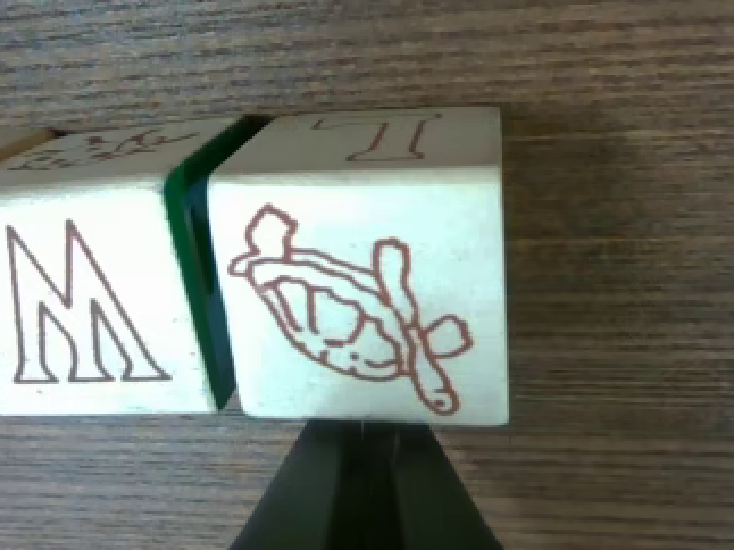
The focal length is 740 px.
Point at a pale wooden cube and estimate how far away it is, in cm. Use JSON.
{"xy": [357, 192], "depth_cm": 7.1}
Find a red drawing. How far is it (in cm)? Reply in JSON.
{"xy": [342, 305], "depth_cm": 7.6}
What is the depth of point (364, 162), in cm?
7.5
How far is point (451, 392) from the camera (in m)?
0.078
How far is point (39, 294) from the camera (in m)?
0.082
